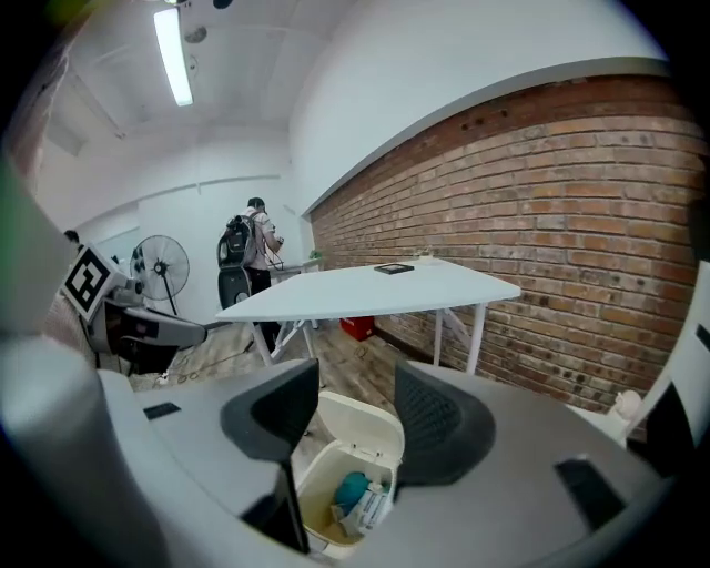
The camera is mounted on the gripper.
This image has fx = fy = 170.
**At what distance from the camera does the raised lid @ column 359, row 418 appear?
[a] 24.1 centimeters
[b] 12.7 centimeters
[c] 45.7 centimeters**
a

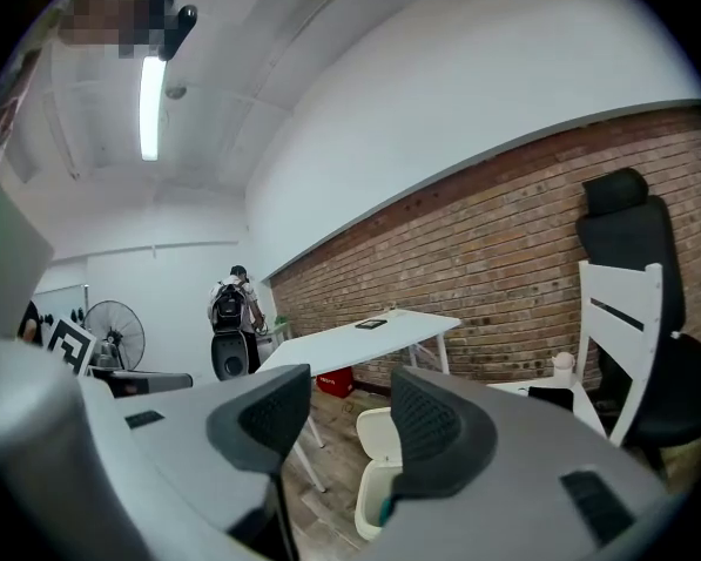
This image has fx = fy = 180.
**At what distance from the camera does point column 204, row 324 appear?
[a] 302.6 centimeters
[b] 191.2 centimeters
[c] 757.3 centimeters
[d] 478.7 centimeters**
b

